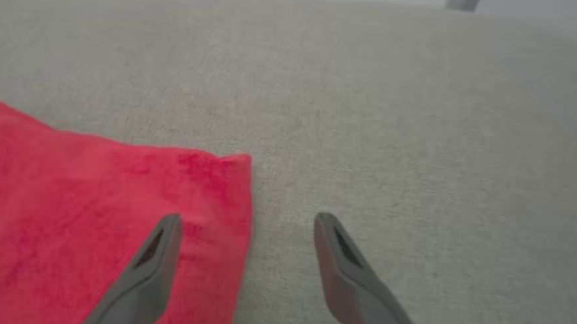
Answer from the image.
Query: How far is point (414,143) from point (294,125)?
Options: 1.6 inches | 3.1 inches
Result: 3.1 inches
Query: How far is point (549,63) from point (404,118)?
Options: 6.9 inches | 3.2 inches
Result: 6.9 inches
Query: How far is point (36,151) from point (289,282)?
Options: 5.7 inches | 2.9 inches
Result: 5.7 inches
Query: If I'm looking through this camera, how far away is point (4,189)?
Options: 5.3 inches | 7.9 inches
Result: 5.3 inches
Query: Does point (294,125) or point (549,63) sit farther from the camera?
Options: point (294,125) | point (549,63)
Result: point (549,63)
Query: Which of point (404,118) and point (36,151) is the camera farther from?
Options: point (36,151) | point (404,118)
Result: point (404,118)
